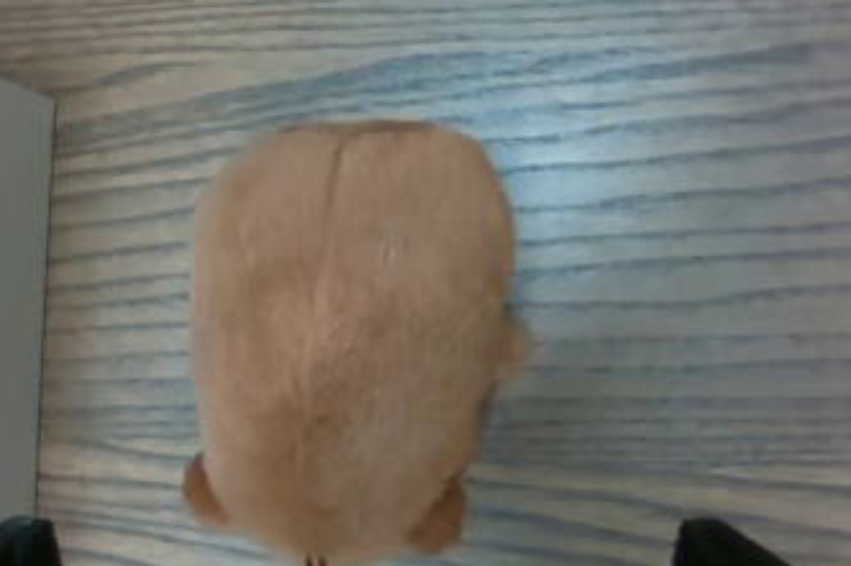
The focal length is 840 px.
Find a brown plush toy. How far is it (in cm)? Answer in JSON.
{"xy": [355, 334], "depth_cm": 16.3}
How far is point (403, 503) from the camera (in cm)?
17.8
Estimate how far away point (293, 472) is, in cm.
16.8
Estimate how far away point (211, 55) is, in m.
0.261
